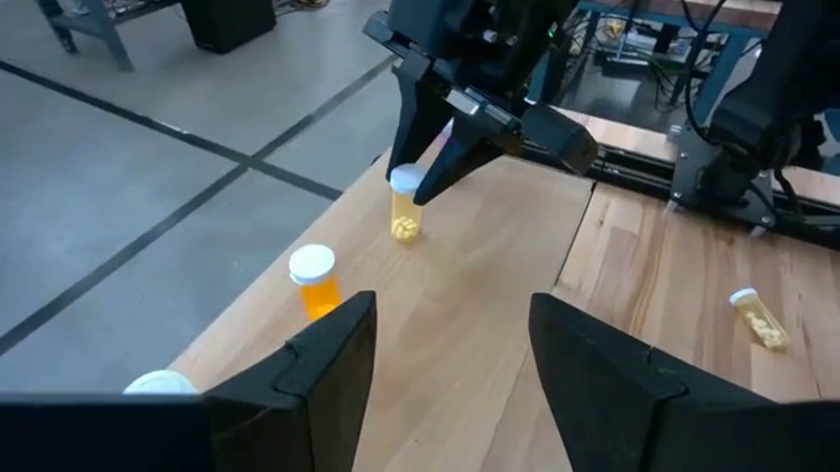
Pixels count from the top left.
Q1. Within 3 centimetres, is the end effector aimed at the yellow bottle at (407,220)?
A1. no

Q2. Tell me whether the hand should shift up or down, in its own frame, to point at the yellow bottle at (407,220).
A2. down

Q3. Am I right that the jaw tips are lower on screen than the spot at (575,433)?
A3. no

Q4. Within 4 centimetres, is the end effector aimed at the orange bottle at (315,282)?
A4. no

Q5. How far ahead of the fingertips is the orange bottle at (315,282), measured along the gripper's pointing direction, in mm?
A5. 123

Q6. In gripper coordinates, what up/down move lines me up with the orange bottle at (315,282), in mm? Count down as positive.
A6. 51

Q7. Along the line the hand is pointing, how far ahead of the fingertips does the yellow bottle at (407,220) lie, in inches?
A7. 8.9

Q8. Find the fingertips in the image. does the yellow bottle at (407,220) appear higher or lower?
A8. higher

